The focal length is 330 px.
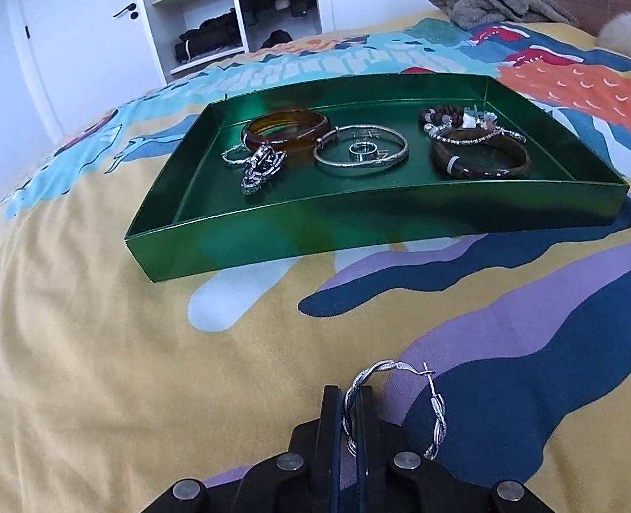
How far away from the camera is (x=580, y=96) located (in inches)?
10.80

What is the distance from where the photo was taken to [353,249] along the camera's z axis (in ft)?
0.545

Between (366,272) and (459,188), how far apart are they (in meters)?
0.060

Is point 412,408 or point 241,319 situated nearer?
point 412,408

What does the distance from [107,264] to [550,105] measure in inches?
15.71

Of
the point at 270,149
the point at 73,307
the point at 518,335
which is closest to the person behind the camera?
the point at 518,335

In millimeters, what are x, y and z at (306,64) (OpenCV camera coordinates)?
(-21, -303, 464)

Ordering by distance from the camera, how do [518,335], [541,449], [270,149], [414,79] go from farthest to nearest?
1. [414,79]
2. [270,149]
3. [518,335]
4. [541,449]

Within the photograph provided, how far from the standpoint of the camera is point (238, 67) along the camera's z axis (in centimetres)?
61.1

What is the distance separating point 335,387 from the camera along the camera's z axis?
0.112 m

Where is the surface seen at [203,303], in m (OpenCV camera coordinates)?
(-0.055, 0.022, 0.158)

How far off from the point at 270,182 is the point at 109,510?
215 mm

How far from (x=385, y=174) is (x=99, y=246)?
217 millimetres

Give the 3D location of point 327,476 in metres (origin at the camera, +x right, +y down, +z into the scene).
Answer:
(0.002, 0.054, 0.069)

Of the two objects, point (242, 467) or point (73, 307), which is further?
point (73, 307)

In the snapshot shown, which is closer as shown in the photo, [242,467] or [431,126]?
[242,467]

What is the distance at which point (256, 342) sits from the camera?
137 millimetres

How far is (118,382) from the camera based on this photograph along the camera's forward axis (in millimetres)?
135

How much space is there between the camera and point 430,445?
0.092m

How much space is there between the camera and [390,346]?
122mm

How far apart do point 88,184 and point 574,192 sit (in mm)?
448

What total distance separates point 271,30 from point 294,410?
68.93 inches

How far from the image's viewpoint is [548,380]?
0.331 feet
